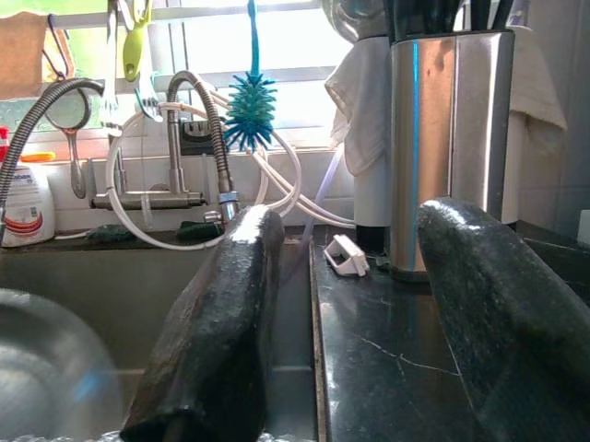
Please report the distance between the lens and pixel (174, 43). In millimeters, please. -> roughly 644mm
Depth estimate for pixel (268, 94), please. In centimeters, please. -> roughly 42.3cm
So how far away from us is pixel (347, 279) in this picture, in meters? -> roughly 0.386m
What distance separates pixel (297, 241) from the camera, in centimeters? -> roughly 55.3cm
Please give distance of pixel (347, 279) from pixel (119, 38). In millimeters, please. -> roughly 488mm
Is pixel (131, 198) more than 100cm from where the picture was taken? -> no
